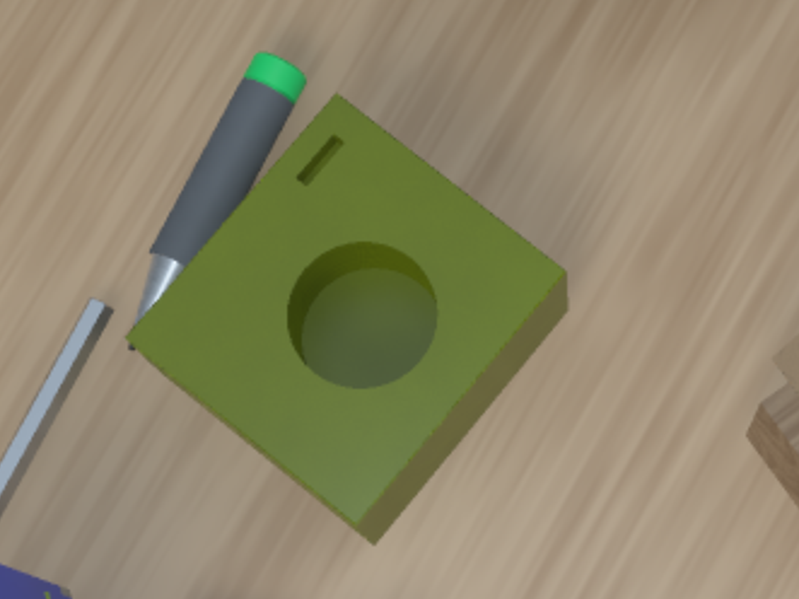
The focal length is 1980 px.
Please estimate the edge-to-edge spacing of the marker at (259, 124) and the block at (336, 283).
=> Approximately 0.6 cm
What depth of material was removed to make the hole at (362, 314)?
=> Approximately 2.8 cm
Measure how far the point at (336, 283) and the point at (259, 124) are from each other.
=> Approximately 5.3 cm
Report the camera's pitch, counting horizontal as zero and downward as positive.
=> Approximately 75 degrees
